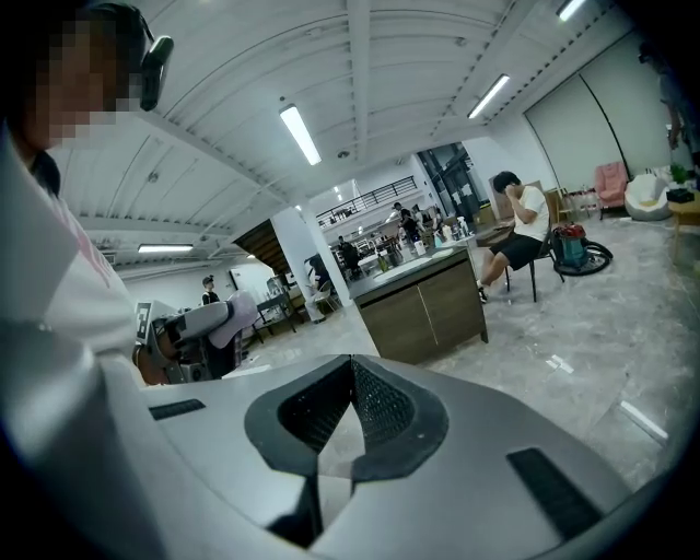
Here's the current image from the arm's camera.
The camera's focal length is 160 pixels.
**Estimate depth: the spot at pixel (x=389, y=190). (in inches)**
209.1 in

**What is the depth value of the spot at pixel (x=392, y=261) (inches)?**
53.8 in

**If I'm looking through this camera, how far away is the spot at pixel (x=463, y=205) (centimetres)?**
536.6 cm

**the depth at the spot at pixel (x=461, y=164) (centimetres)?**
475.3 cm

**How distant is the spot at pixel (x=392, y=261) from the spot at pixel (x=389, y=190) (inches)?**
192.1 in

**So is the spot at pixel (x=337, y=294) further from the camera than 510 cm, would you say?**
no

